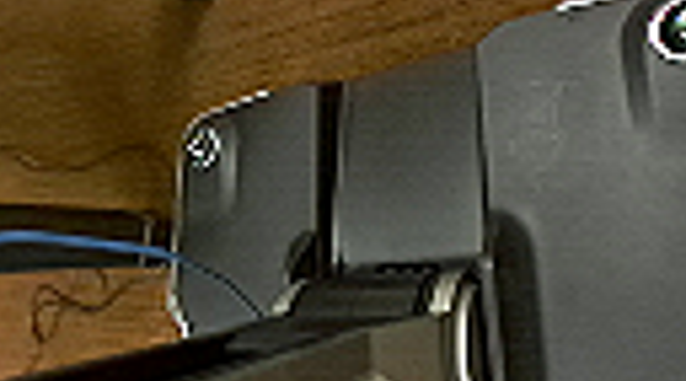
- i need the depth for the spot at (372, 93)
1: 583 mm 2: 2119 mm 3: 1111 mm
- 1
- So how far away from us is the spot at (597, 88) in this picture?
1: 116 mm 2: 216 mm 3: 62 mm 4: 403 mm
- 4
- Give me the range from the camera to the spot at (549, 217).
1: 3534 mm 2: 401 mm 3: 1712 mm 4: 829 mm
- 2
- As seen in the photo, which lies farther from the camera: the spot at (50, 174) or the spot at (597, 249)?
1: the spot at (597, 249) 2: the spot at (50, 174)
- 2
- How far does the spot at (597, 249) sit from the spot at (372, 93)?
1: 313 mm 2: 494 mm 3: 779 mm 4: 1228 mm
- 1
